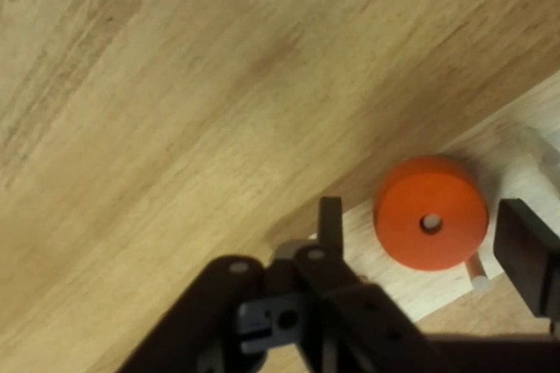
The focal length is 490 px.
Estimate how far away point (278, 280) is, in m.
0.120
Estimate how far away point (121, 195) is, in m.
0.202
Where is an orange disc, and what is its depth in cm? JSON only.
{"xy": [431, 214], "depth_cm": 16.5}
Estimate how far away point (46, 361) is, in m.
0.235
